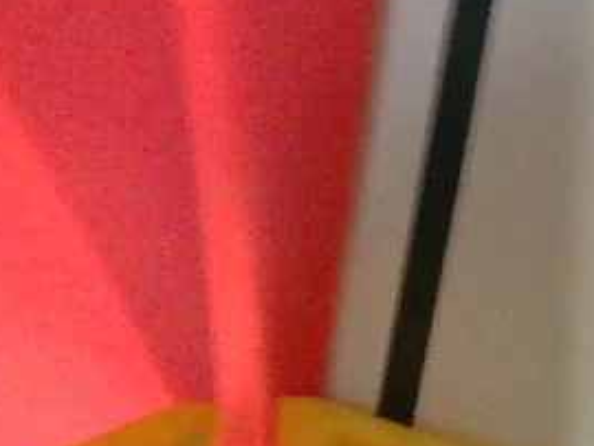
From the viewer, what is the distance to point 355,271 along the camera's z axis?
88 millimetres

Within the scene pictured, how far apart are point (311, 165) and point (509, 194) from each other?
0.063ft

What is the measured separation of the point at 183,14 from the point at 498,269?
4.1 cm

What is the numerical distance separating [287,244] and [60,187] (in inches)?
1.24

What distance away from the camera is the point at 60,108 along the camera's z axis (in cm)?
10.1

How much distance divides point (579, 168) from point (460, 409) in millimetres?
26

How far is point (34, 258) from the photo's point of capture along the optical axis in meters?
0.11

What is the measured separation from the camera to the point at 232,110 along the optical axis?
89 millimetres

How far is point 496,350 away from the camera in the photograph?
0.08m

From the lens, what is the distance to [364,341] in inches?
3.53

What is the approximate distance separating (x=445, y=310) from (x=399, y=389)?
1.0cm

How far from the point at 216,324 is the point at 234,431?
13mm

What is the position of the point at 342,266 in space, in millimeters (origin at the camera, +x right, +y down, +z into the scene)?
(4, 4, 89)

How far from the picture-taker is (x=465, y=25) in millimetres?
77

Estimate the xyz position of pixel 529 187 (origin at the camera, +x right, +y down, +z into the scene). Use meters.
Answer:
(0.020, -0.003, 0.078)

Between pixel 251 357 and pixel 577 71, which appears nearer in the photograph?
pixel 577 71

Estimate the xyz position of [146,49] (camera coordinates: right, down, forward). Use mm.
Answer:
(-17, -19, 93)

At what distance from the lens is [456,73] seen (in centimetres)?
7.8

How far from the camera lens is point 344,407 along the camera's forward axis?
0.09 meters
